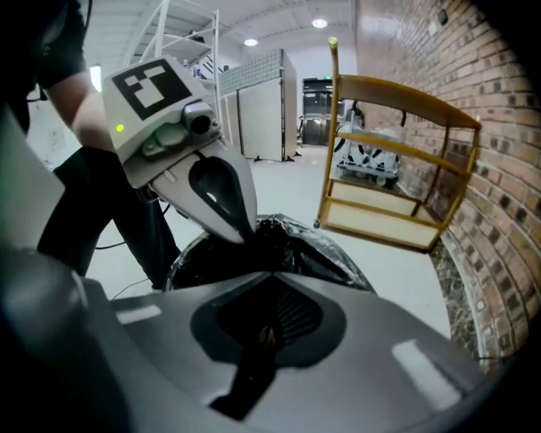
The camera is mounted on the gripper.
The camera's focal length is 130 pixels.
What's the range from the camera to point <270, 157>?
about 213 centimeters
Is the gap between the camera and point <268, 97> smaller than 110 centimeters?
no
Range to point <385, 216>?
about 45 centimeters
depth of point <376, 123>
about 159 centimeters
What is the distance between the camera and point <371, 150>?
about 100 centimeters
Depth to point <200, 217>, please.
about 10 centimeters
How much is the distance from point <376, 123> to point <385, 216>?
about 235 centimeters
distance camera point <295, 121>
about 209 centimeters
